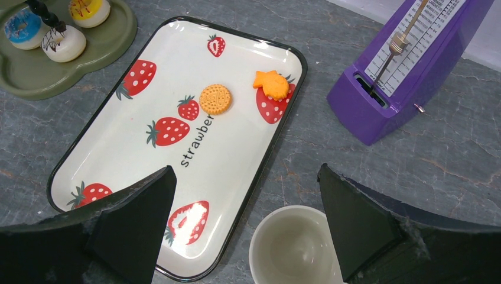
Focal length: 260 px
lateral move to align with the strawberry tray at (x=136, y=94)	Left by 17.7 centimetres.
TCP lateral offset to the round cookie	Left by 4.9 centimetres.
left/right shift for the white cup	Right by 5.6 centimetres.
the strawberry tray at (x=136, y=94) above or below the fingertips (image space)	Above.
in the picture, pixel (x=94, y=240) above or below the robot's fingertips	Below.
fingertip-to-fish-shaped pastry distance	23.9 centimetres.
